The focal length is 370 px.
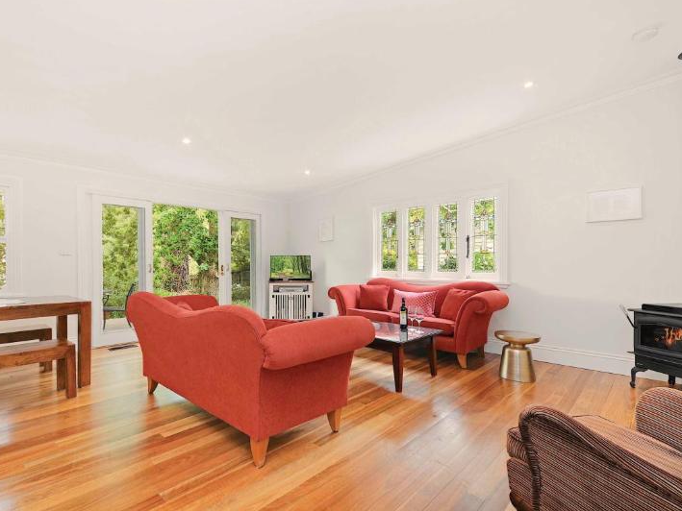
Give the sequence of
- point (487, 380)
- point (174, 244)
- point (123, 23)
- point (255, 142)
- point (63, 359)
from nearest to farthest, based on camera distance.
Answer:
point (123, 23), point (63, 359), point (487, 380), point (255, 142), point (174, 244)

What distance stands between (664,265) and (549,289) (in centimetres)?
88

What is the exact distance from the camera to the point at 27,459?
1.68m

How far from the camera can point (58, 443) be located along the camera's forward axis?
73.3 inches

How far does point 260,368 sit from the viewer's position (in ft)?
5.70

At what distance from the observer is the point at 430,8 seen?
92.3 inches

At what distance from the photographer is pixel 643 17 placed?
279 cm

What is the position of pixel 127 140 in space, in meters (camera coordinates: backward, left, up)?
(-3.68, 2.26, 1.19)

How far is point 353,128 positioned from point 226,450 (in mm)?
3259

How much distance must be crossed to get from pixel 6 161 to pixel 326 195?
4409 millimetres

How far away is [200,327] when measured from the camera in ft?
6.55

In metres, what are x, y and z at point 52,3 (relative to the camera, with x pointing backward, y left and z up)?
(-1.82, 1.52, 1.31)

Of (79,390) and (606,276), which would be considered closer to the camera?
(79,390)

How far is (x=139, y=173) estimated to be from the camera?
4.73 metres

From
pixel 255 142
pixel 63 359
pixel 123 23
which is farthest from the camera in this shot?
pixel 255 142

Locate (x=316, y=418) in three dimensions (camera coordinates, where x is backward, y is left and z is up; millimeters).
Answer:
(-2281, 172, -1034)

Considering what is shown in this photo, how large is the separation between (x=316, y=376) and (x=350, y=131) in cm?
286

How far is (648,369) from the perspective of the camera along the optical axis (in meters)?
3.32

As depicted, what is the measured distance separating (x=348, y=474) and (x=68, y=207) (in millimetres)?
4379

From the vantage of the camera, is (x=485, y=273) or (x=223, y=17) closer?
(x=223, y=17)

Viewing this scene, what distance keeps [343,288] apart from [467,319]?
170 centimetres

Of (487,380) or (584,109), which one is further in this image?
(584,109)

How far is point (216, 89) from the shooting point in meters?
2.94
